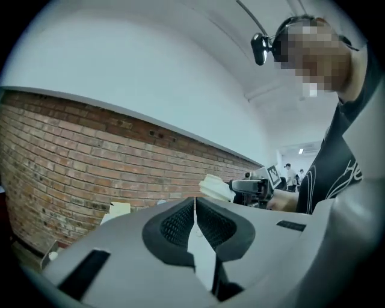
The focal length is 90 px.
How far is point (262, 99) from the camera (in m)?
1.85
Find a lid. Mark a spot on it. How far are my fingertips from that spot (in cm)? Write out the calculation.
Where the fingertips would meet: pixel (199, 194), depth ≈ 11.0 cm
Lid: pixel (216, 187), depth ≈ 17.9 cm
Forward = object depth - fingertip depth = 17.9 - 11.0 = 6.9 cm
Right of the fingertips ≈ 4.1 cm
Down from the fingertips ≈ 1.9 cm
Straight-line distance = sqrt(forward^2 + right^2 + down^2) = sqrt(6.9^2 + 4.1^2 + 1.9^2) = 8.2 cm
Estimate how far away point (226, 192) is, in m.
0.17
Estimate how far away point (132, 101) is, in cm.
45.4
